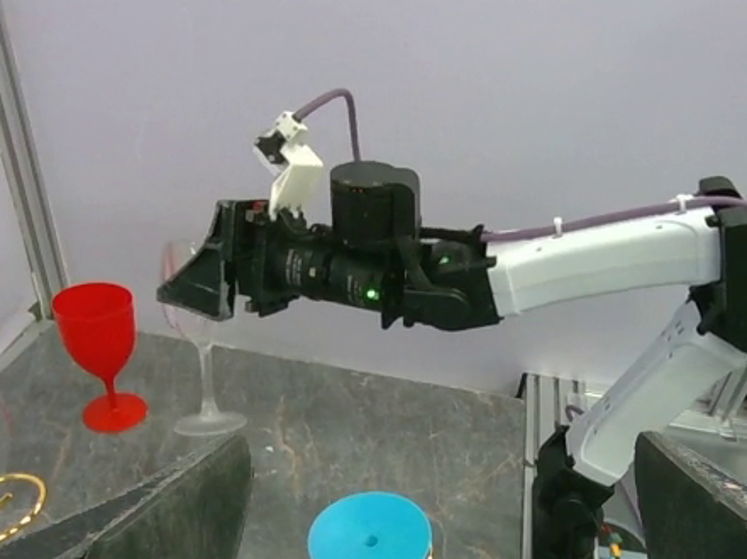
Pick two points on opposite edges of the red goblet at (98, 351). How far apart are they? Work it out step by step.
Real size ≈ 18.4 cm
Opposite edges: (89, 282), (110, 430)
Size in the image = √((110 - 89)² + (430 - 282)²) = 149 px
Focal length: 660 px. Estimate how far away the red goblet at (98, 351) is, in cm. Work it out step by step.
Depth = focal length · real size / size in the image = 660 · 18.4 / 149 = 81.5 cm
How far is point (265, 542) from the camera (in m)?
0.710
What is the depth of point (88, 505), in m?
0.715
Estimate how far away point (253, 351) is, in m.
0.980
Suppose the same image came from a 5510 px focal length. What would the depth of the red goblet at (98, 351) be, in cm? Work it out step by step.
Depth = focal length · real size / size in the image = 5510 · 18.4 / 149 = 680.4 cm
